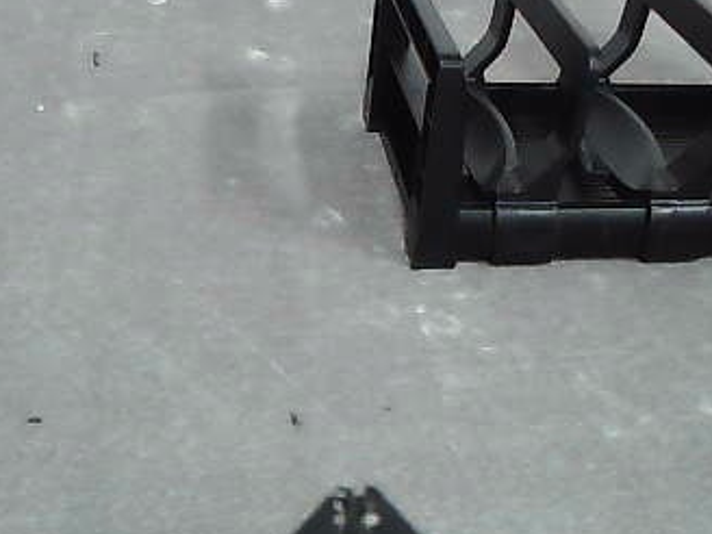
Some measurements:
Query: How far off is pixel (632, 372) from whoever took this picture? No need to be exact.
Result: 31 cm
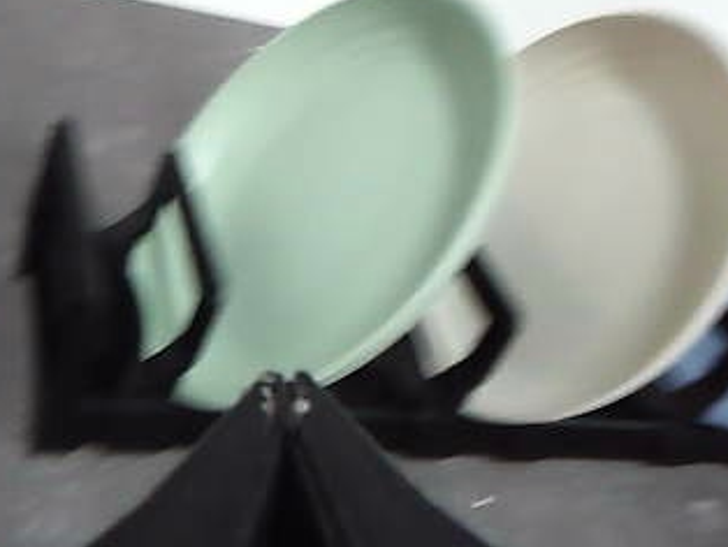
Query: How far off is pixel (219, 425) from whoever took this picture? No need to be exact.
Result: 12 cm
